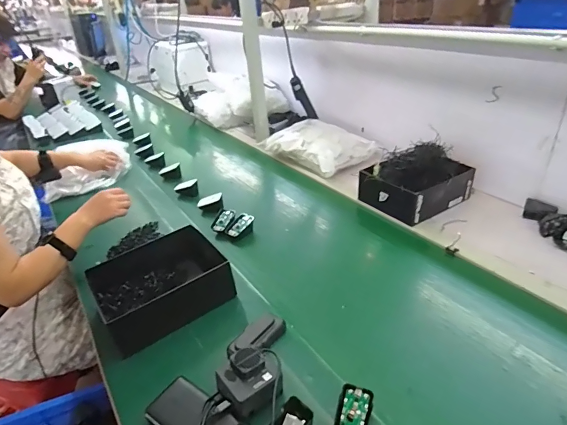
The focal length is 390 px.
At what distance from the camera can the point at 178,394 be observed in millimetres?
585

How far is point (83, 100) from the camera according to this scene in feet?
7.404

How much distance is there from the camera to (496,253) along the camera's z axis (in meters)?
0.841

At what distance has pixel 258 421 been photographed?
1.755ft

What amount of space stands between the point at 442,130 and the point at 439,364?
708mm

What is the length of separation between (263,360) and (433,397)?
27.2cm

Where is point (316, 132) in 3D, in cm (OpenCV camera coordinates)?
(10.8, -26.4, 128.1)

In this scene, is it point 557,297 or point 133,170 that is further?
point 133,170

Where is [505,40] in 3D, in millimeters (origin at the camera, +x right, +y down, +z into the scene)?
(519, -403, 905)

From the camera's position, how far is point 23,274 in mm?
789

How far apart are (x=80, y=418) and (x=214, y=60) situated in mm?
1983

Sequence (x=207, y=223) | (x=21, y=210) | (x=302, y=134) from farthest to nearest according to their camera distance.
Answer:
(x=302, y=134) > (x=207, y=223) > (x=21, y=210)

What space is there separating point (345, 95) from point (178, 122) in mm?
954

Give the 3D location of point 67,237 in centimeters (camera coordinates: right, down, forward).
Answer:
(-47.8, 5.5, 85.4)

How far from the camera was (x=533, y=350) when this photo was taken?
621mm

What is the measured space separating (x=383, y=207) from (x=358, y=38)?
630mm

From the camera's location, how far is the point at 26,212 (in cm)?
87.6

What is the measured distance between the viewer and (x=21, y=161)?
1146 mm

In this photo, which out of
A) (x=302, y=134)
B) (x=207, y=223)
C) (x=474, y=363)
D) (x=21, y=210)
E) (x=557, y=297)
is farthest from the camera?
(x=302, y=134)

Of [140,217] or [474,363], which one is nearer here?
[474,363]

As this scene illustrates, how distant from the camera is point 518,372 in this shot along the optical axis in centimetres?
58.4

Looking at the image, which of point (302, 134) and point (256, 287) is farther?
point (302, 134)

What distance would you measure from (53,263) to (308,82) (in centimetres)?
104.5
